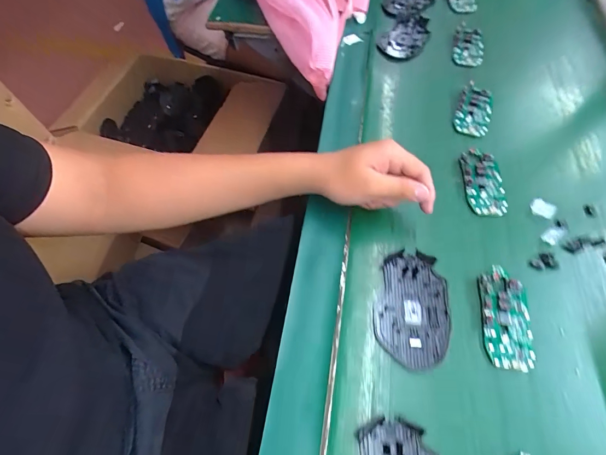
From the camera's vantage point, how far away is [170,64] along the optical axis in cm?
103.3

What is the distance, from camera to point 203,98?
1.069 meters

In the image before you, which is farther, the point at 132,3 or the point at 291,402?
the point at 132,3

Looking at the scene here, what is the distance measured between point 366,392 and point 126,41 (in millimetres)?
1235

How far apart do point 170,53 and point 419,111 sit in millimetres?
876

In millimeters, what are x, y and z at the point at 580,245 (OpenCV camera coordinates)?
(310, 20, 355)

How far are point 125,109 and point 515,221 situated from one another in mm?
1175

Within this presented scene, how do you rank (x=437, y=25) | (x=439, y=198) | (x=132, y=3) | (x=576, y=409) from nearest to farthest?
1. (x=576, y=409)
2. (x=439, y=198)
3. (x=437, y=25)
4. (x=132, y=3)

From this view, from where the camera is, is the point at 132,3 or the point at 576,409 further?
the point at 132,3

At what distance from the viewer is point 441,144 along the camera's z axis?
0.564 metres

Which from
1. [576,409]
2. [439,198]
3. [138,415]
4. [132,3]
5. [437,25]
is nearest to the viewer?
[576,409]

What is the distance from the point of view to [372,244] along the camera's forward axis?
407mm

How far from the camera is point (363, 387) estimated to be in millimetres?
294

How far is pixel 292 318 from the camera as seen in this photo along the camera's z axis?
0.342m

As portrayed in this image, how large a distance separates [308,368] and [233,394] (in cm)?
16.6

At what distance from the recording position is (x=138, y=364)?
36.0 cm

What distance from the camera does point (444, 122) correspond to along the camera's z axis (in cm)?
54.4

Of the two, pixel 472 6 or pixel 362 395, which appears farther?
pixel 472 6

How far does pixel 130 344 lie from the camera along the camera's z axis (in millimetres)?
375

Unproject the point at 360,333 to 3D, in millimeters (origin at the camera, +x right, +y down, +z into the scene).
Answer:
(57, 105, 314)

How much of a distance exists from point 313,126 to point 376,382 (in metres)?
0.751

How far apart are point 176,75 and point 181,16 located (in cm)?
18.7

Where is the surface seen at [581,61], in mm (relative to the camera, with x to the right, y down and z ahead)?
(1024, -610, 1164)
